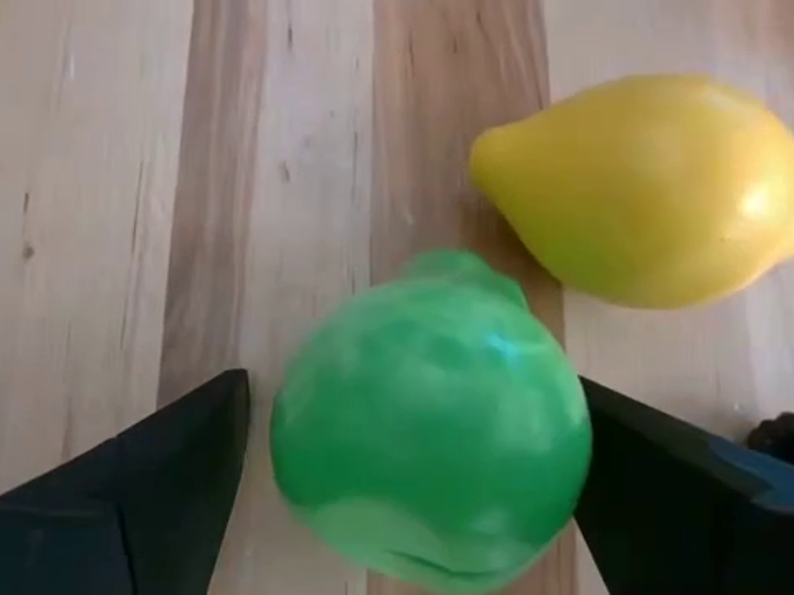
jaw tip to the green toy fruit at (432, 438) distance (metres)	0.038
